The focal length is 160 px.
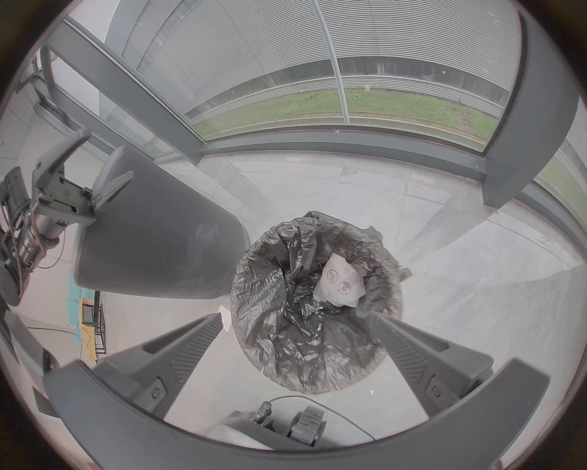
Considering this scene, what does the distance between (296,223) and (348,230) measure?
7.1 centimetres

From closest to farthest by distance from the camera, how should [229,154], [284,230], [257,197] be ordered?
[284,230] → [257,197] → [229,154]

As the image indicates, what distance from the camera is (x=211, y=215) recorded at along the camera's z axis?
1.248 ft

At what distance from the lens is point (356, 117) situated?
1.440ft

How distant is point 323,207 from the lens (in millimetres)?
481

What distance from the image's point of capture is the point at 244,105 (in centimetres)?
53.2

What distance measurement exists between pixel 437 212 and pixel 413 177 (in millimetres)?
131

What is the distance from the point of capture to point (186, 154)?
822mm

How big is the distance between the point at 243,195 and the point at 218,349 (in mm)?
601

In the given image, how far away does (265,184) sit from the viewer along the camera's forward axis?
601 mm

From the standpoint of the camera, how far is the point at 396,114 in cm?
36.8

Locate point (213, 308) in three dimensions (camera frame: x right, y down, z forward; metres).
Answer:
(-0.291, 0.265, 0.512)

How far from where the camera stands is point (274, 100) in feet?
1.572

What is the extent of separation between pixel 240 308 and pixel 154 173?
1.048 feet

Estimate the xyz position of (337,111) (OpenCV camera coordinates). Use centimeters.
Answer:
(14.9, -42.0, 44.2)

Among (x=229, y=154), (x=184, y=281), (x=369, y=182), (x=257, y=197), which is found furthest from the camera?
(x=229, y=154)

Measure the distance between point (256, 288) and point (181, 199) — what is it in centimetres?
25.7

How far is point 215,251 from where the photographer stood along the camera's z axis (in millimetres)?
369

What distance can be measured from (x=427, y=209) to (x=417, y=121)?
28.7 cm

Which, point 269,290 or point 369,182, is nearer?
point 269,290

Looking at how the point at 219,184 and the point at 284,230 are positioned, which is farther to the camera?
the point at 219,184

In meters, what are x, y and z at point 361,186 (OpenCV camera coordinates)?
(0.209, -0.152, 0.453)

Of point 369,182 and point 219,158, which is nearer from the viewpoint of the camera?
point 369,182
